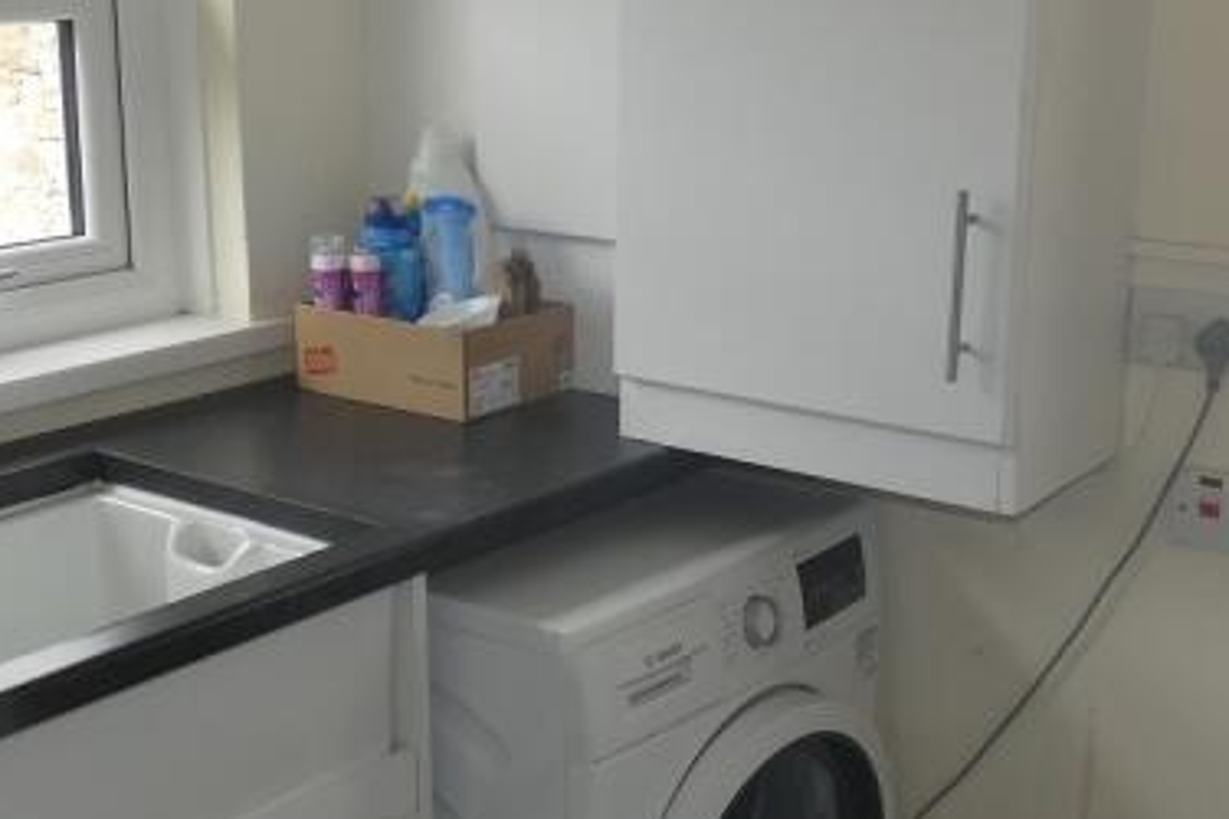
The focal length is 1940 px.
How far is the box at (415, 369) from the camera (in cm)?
252.6
